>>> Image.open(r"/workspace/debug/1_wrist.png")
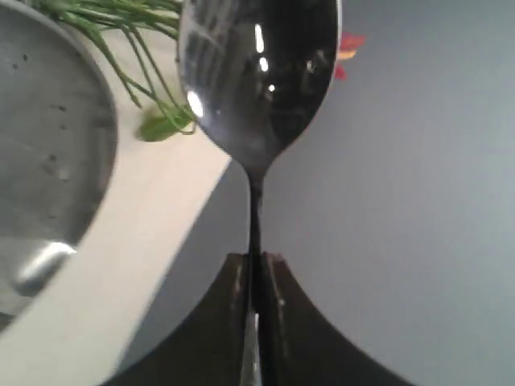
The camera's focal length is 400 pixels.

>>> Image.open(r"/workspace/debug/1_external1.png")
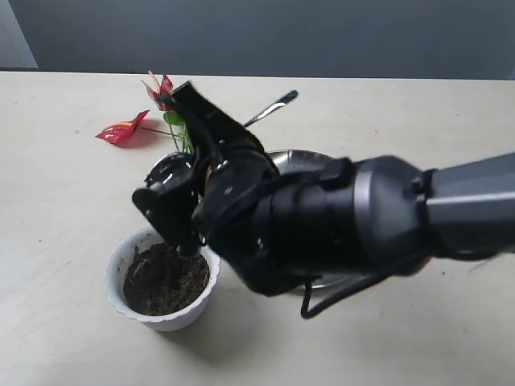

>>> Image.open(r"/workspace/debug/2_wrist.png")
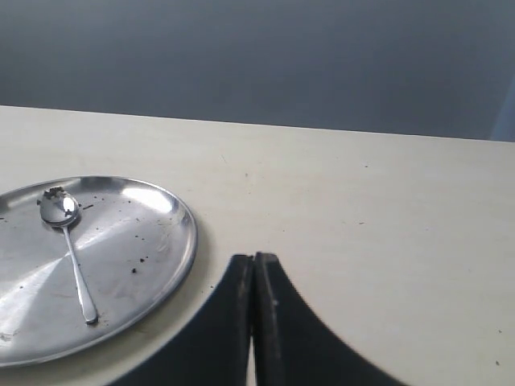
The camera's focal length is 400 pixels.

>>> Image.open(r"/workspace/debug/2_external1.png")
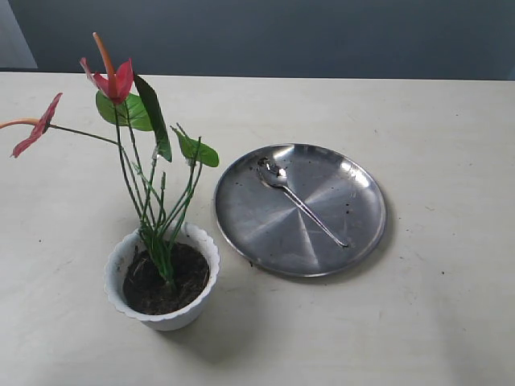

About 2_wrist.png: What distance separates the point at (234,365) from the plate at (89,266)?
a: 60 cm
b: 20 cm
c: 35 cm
c
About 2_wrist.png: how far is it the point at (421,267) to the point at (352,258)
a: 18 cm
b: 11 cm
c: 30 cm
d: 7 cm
d
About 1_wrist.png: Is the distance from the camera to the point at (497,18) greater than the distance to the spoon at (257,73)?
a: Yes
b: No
a
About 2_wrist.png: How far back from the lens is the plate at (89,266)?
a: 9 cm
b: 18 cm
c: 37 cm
c
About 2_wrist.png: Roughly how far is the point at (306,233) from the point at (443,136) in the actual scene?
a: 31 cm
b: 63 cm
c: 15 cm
b
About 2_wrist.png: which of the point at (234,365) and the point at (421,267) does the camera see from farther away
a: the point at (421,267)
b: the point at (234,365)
a
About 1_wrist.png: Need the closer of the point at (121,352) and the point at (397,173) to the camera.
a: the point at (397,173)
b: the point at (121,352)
b
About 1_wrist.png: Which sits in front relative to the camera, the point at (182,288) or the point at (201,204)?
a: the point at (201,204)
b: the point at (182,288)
a
